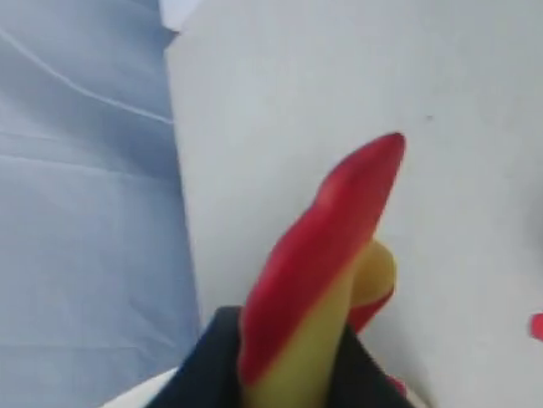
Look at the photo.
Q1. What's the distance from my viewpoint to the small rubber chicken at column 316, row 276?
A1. 98 mm.

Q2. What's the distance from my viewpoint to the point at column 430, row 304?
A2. 425 mm.

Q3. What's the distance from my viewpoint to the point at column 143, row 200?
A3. 799 mm.

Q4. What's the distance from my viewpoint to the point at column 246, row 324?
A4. 99 mm.

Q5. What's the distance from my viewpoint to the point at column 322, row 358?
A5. 95 mm.

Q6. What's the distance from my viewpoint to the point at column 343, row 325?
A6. 104 mm.

